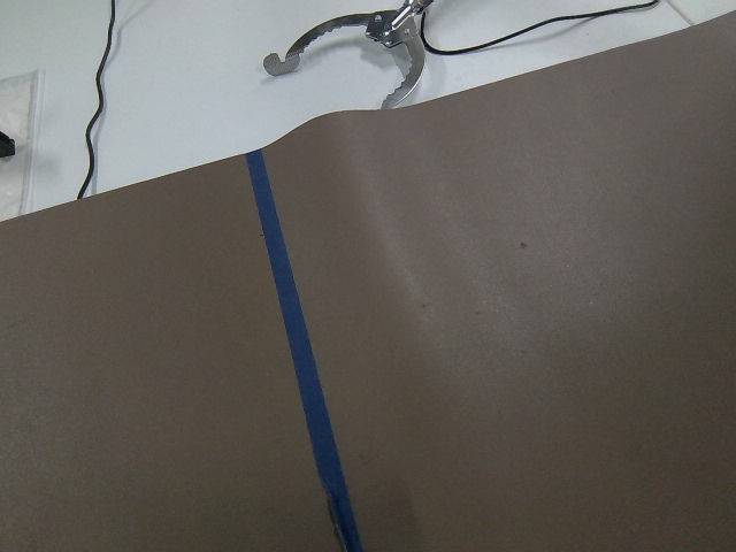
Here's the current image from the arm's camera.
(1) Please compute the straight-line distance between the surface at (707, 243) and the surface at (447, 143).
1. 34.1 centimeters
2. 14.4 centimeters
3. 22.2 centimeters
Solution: 2
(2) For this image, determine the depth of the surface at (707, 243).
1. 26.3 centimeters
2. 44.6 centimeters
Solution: 1
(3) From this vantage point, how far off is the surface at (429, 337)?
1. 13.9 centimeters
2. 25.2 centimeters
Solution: 2
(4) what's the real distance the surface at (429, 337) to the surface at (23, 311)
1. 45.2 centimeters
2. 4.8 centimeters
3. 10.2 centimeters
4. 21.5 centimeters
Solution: 4
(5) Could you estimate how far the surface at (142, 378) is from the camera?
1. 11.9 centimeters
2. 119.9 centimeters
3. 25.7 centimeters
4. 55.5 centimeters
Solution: 3
